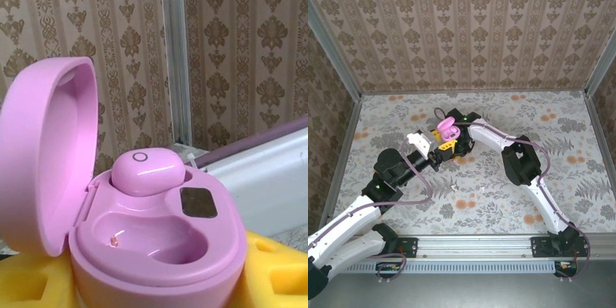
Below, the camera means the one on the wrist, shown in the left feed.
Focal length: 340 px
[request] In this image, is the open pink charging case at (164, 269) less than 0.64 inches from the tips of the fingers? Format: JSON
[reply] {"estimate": false}
